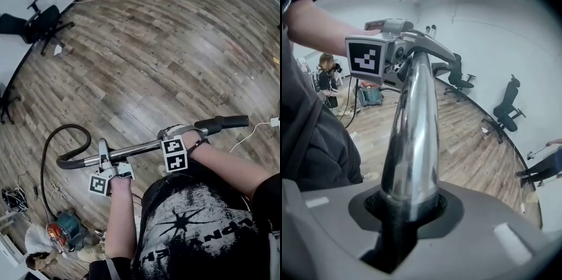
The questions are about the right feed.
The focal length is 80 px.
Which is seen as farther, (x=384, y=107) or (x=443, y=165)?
(x=384, y=107)

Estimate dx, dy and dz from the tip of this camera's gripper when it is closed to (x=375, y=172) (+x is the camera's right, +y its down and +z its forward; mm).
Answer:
(-436, 285, 631)

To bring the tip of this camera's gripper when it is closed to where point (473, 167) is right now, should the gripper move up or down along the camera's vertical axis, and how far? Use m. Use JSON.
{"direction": "down", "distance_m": 0.308}

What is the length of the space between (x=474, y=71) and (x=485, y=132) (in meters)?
1.519

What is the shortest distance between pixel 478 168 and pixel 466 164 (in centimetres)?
21.2

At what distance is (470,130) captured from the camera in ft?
4.592

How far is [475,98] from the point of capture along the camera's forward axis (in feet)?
6.377

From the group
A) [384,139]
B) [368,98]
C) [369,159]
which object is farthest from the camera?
[368,98]

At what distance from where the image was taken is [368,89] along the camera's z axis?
0.953 meters

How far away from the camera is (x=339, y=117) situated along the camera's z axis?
94.8 centimetres

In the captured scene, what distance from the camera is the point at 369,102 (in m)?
1.150

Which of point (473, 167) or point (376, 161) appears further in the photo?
point (473, 167)

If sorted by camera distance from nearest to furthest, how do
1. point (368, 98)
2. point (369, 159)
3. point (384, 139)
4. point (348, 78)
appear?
point (369, 159) < point (384, 139) < point (368, 98) < point (348, 78)

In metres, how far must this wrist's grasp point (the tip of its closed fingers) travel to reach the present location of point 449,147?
1.072

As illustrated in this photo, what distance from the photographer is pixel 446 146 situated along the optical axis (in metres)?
1.101

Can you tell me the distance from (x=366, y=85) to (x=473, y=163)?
1.903 metres

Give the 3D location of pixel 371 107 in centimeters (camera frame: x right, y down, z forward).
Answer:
(-84.2, -56.4, 120.0)

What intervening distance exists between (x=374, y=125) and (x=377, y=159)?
52.2 centimetres

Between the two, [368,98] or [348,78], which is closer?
[368,98]

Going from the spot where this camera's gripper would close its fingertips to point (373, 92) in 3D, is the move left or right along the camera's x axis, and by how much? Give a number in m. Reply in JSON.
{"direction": "left", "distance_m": 0.728}

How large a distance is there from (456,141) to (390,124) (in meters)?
0.965

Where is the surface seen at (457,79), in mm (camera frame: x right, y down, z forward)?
(910, -1436, 1691)

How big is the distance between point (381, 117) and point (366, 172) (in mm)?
804

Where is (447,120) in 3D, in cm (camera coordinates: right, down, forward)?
(43.7, -32.6, 139.5)

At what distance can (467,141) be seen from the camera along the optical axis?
123.8 cm

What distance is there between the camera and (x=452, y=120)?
1438mm

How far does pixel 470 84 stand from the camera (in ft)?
5.470
